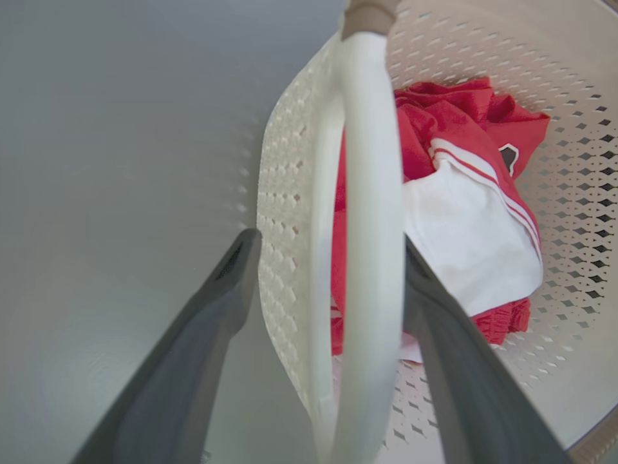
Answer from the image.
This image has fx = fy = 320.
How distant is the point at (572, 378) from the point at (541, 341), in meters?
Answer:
About 0.031 meters.
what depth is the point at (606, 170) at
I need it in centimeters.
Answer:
About 20.6 centimeters.
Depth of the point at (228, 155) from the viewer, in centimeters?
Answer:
About 19.8 centimeters.
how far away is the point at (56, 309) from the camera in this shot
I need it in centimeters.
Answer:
About 16.7 centimeters.
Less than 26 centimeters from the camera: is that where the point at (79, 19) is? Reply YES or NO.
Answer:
YES.
